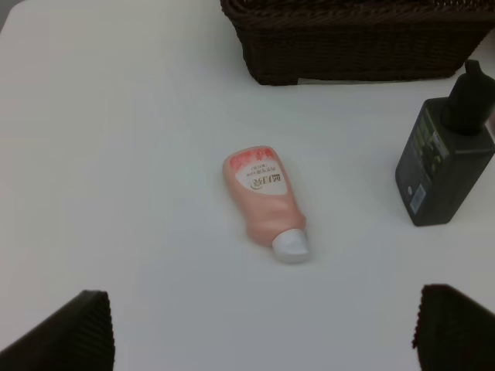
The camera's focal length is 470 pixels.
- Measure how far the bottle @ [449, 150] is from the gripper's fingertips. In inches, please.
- ~11 inches.
